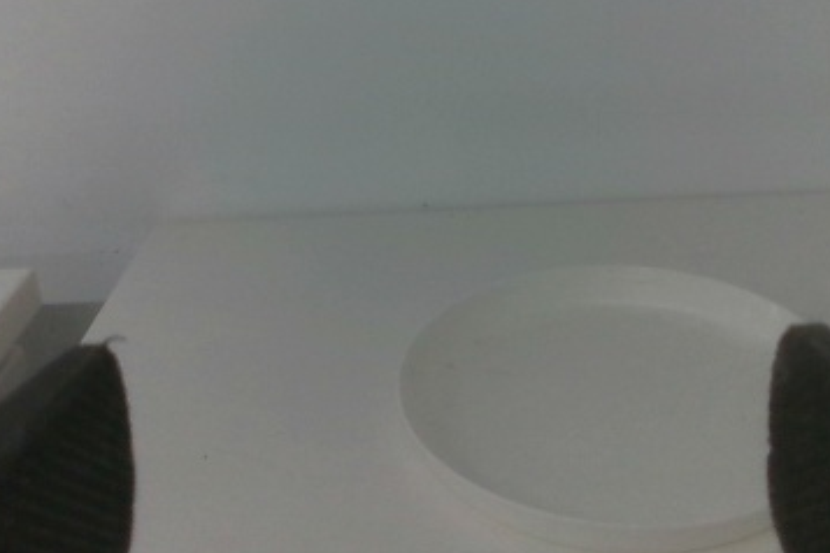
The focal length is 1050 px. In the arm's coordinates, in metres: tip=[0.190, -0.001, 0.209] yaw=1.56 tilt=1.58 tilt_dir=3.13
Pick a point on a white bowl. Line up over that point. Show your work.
White bowl: at (605, 398)
Spot straight below the gripper: below the picture
Offset right in the picture: about 0.069 m
Offset up in the picture: about 0.281 m
Picture right, in the arm's axes = (cos(yaw), sin(yaw)) = (cos(1.56), sin(1.56)) = (0.011, 1.000)
Picture up, in the arm's axes = (-sin(yaw), cos(yaw)) = (-1.000, 0.011)
Move = offset right * picture right + offset up * picture up = 0.069 * (0.011, 1.000) + 0.281 * (-1.000, 0.011) = (-0.280, 0.072) m
Target = tip + move = (0.190, -0.001) + (-0.280, 0.072) = (-0.090, 0.071) m
Length of the move = sqrt((-0.280)^2 + 0.072^2) = 0.289 m
Lined up already (within 0.02 m)? 0.289 >= 0.02, so no
